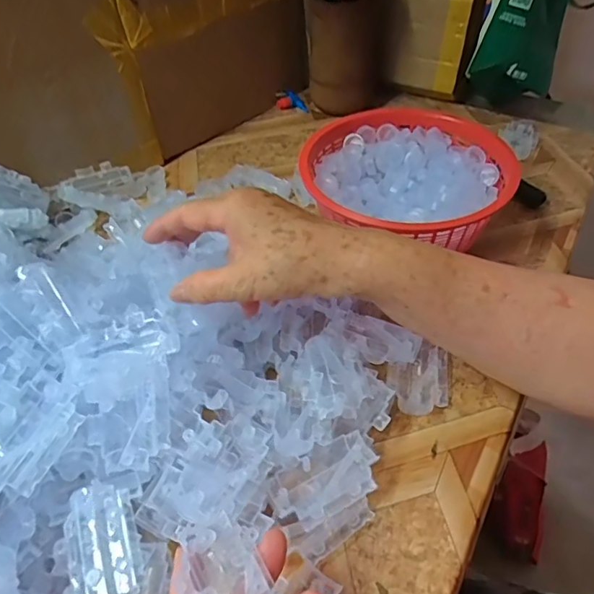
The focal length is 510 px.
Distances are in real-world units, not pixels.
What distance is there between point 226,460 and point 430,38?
0.611m

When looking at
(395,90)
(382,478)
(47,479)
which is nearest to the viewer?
(47,479)

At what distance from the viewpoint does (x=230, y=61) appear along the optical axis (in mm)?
642

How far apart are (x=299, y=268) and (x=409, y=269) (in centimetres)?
6.6

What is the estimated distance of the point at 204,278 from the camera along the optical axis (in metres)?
0.329

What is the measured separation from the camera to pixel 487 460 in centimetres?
34.0

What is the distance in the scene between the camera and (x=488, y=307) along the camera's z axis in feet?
1.016

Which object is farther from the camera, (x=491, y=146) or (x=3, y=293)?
(x=491, y=146)

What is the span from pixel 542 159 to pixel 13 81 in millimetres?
560

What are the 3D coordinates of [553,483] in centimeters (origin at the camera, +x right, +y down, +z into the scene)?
(57.5, 41.8, 112.7)

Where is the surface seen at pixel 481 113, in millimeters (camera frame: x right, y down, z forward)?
(252, -249, 697)

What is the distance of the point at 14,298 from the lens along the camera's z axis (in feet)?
1.066

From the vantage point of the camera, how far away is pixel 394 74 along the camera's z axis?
0.718 metres

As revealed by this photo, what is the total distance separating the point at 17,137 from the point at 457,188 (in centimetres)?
41.4

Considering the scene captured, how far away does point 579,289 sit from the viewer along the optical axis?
1.029 feet

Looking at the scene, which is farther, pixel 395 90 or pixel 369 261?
pixel 395 90

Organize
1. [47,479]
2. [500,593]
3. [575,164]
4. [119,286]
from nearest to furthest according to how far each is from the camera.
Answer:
[47,479]
[119,286]
[500,593]
[575,164]

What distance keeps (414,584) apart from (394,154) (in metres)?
0.379

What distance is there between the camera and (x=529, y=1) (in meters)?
0.577

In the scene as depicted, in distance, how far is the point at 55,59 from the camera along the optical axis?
0.488 m

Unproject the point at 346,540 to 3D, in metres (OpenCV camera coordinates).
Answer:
(0.031, 0.148, 0.309)

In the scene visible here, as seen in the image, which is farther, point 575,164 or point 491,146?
point 575,164

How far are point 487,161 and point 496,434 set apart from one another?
10.30 inches
